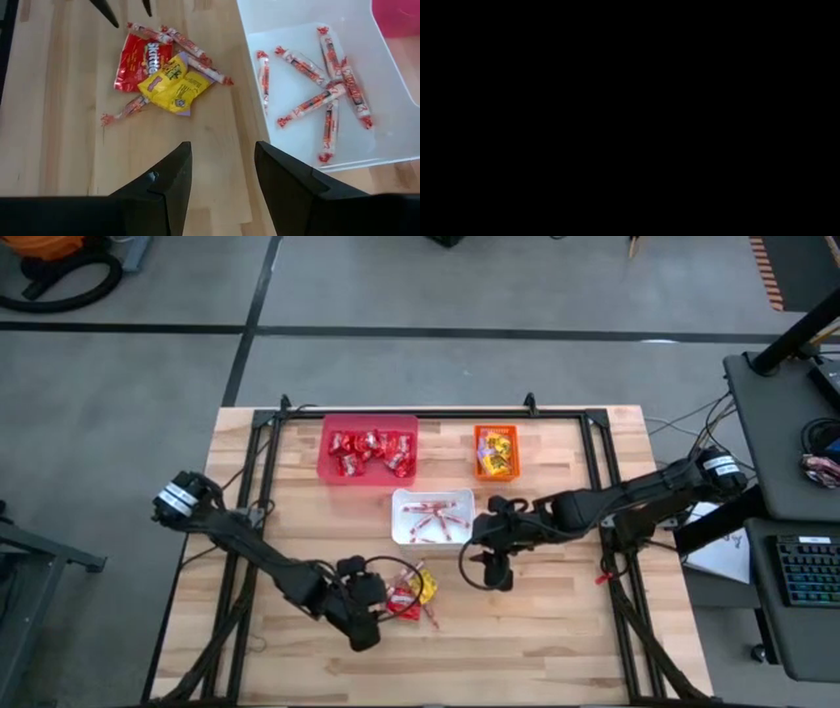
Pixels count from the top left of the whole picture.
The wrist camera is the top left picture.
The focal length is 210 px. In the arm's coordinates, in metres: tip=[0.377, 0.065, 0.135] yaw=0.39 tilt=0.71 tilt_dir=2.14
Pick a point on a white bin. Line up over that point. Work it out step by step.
White bin: pixel (393, 148)
Spot straight below the gripper: (237, 173)
Error right in the image: about 0.147 m
Error up in the image: about 0.018 m
Image right, in the arm's axes = (cos(yaw), sin(yaw)) = (cos(0.39), sin(0.39)) = (0.925, 0.380)
Image up, in the arm's axes = (-sin(yaw), cos(yaw)) = (-0.380, 0.925)
Move = error right * image right + error up * image up = 0.147 * (0.925, 0.380) + 0.018 * (-0.380, 0.925) = (0.129, 0.073) m
Target = tip + move = (0.377, 0.065) + (0.129, 0.073) = (0.506, 0.138) m
Length of the move = sqrt(0.129^2 + 0.073^2) = 0.148 m
Already lined up (within 0.02 m)? 0.148 >= 0.02, so no
